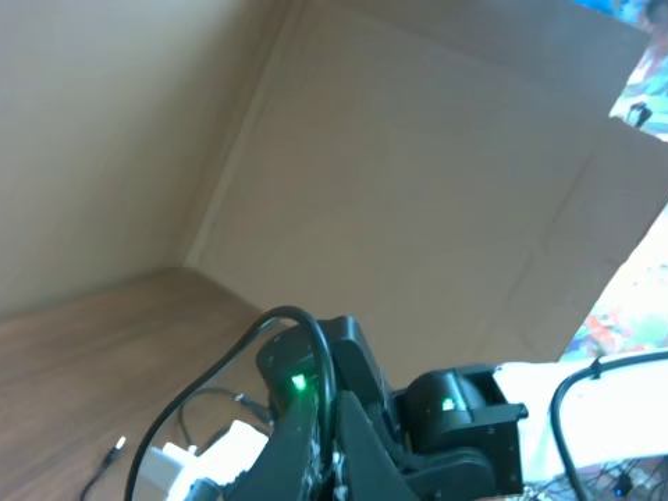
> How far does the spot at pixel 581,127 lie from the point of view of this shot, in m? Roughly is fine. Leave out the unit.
0.74
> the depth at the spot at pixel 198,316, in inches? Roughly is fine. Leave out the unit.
34
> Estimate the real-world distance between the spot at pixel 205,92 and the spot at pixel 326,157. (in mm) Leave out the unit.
256
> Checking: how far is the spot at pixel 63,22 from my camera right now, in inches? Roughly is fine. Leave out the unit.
20
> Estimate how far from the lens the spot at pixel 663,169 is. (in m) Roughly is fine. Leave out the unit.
0.71
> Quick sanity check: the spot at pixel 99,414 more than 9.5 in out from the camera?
Yes.
